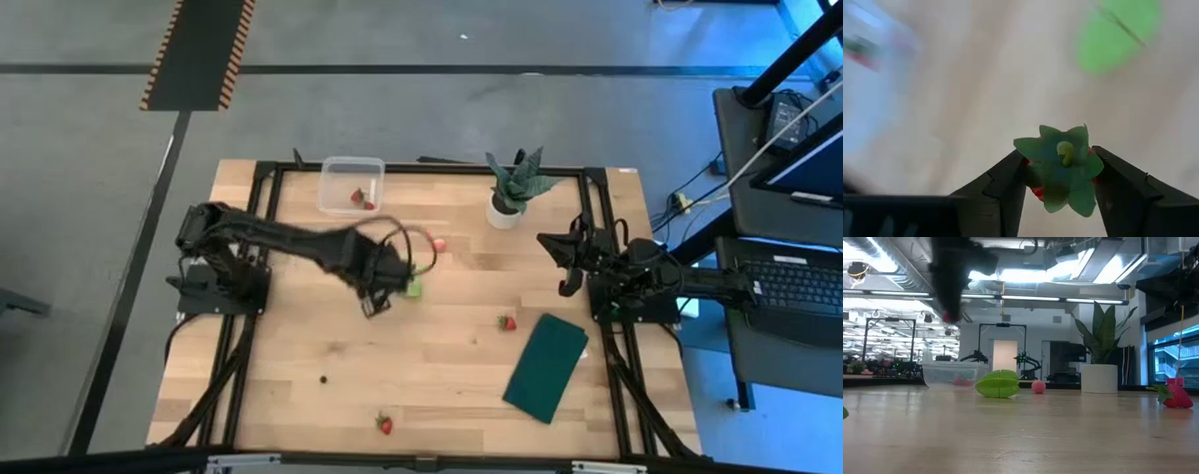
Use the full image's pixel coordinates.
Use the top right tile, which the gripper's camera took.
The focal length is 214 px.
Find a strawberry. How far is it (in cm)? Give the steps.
Pixel: (1058, 167)
Edge pixels: (1026, 183), (1100, 159)
Size in the image = √((1100 - 1026)² + (183 - 159)²) = 78 px
Real size ≈ 3.2 cm
Distance = focal length × real size / size in the image = 214 × 3.2 / 78 = 8.8 cm
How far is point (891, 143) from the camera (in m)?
0.300
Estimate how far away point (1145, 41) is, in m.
0.203
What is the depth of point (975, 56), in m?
0.249
